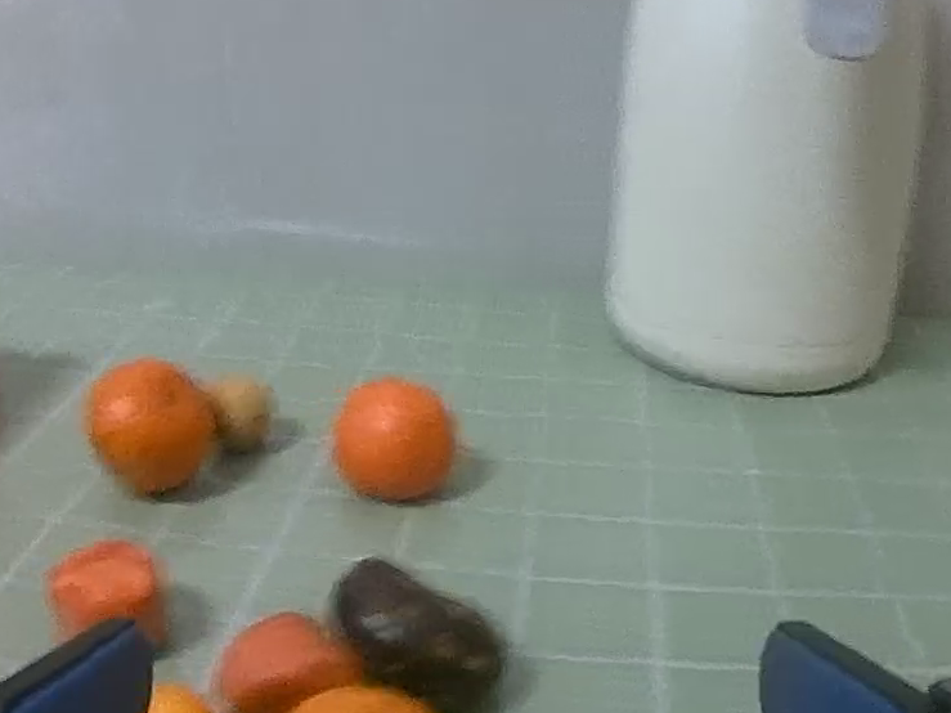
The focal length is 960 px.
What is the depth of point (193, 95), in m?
0.490
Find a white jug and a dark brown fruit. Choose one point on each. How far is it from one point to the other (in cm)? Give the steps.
White jug: at (775, 23), depth ≈ 31.2 cm
Dark brown fruit: at (431, 645), depth ≈ 19.9 cm
Gap in the image plane ≈ 22.0 cm
Depth gap = 31.2 - 19.9 = 11.3 cm
Straight-line distance = √(gap in the image plane² + depth gap²) = √(22.0² + 11.3²) = 24.7 cm
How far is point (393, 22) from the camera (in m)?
0.459
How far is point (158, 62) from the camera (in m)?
0.484
